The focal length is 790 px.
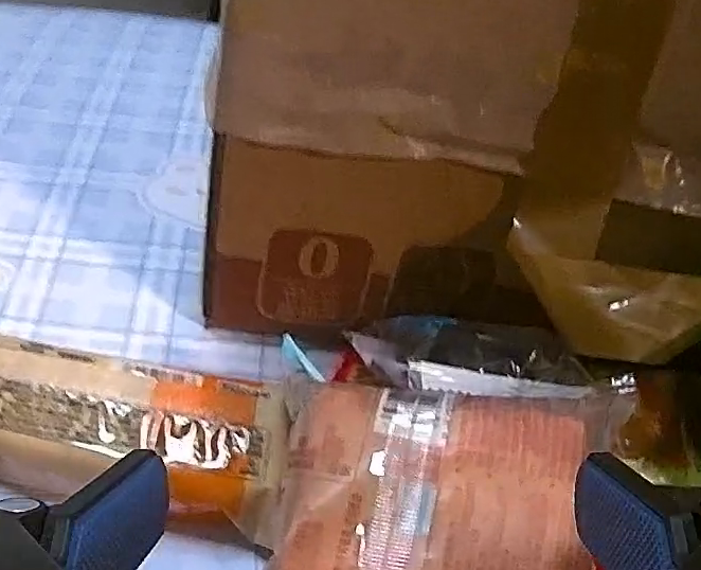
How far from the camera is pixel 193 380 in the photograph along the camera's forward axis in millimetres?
227

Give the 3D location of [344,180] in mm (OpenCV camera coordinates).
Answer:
(-2, -32, 243)

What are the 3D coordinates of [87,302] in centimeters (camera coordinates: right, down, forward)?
(-9.5, 0.6, 27.5)

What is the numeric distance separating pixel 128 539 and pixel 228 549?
10.7cm

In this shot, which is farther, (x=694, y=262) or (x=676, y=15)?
(x=694, y=262)

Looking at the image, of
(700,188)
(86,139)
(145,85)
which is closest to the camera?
(700,188)

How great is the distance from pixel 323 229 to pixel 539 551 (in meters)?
0.123

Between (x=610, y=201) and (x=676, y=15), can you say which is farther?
(x=610, y=201)

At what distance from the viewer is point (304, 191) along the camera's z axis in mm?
245

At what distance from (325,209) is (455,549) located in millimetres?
116

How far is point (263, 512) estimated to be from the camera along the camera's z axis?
0.209 metres

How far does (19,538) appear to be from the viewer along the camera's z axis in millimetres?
86

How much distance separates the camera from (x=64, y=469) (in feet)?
0.685

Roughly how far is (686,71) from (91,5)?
50.99 inches

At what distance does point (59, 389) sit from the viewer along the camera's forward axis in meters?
0.218

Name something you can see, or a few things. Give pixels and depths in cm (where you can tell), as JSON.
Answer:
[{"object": "dark wrapper", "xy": [470, 355]}, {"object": "orange packet", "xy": [438, 535], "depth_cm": 18.1}, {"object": "taped cardboard box", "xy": [555, 5], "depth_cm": 20.7}]

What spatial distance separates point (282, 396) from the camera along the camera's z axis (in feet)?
0.745

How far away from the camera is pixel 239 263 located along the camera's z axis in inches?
10.21
